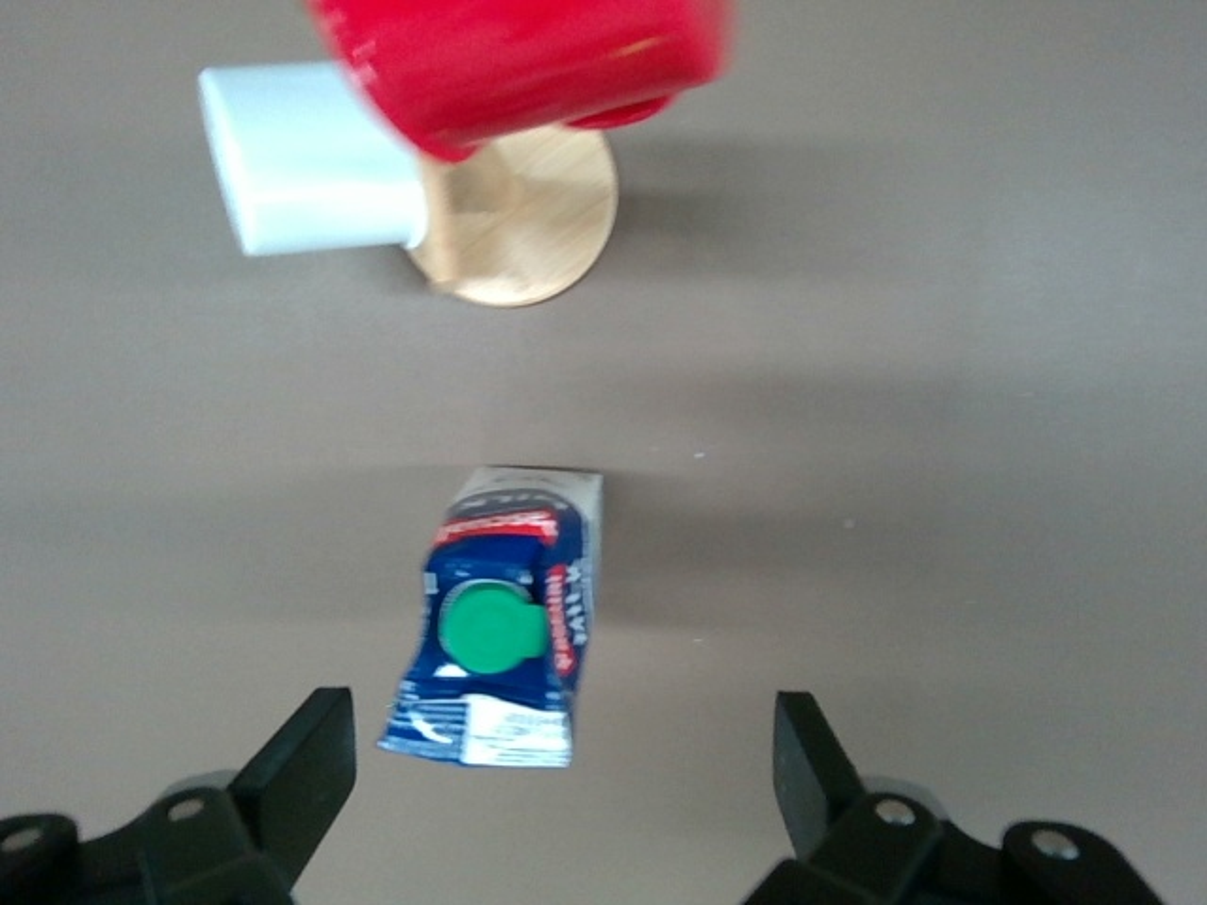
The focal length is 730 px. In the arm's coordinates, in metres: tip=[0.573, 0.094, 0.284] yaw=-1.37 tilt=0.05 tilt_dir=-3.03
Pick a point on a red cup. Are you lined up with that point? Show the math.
Red cup: at (519, 68)
Spot straight below the gripper: (588, 545)
Gap right in the picture ≈ -0.005 m
Gap up in the picture ≈ 0.141 m
Picture right, in the arm's axes = (cos(yaw), sin(yaw)) = (cos(-1.37), sin(-1.37)) = (0.199, -0.980)
Picture up, in the arm's axes = (-sin(yaw), cos(yaw)) = (0.980, 0.199)
Move = gap right · picture right + gap up · picture up = -0.005 · (0.199, -0.980) + 0.141 · (0.980, 0.199) = (0.137, 0.033) m
Target = tip + move = (0.573, 0.094) + (0.137, 0.033) = (0.710, 0.127) m
Length of the move = √(0.137² + 0.033²) = 0.141 m
Lined up (within 0.02 m)? 0.141 ≥ 0.02, so no
